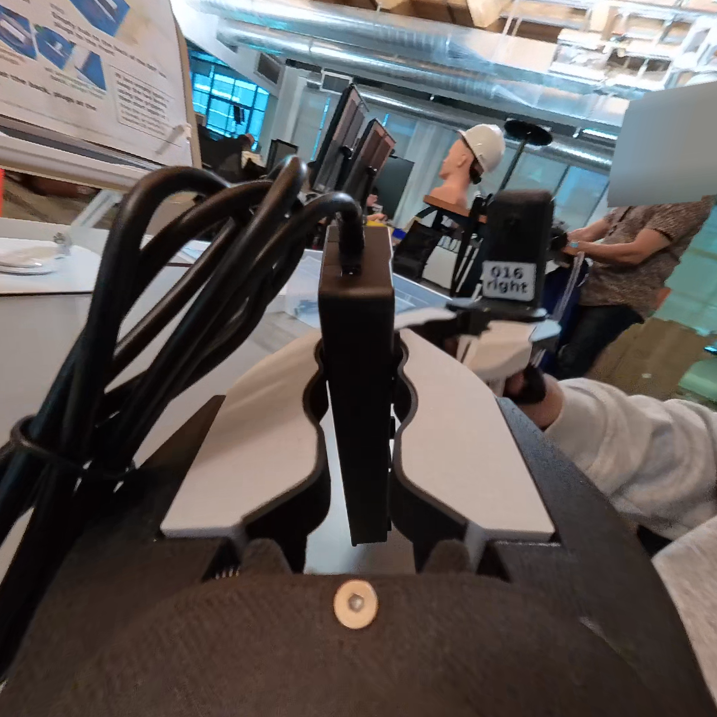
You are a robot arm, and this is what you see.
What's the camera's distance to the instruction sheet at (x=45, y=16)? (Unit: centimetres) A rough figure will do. Depth: 32 centimetres.
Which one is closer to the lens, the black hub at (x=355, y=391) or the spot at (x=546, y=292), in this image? Looks like the black hub at (x=355, y=391).
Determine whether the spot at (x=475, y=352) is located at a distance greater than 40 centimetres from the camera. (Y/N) N.
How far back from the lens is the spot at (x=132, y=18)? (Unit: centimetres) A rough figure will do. 39 centimetres or so.
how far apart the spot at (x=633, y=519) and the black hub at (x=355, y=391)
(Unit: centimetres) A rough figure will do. Roughly 37 centimetres.
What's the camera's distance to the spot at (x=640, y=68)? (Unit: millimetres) Estimated at 3586 millimetres.
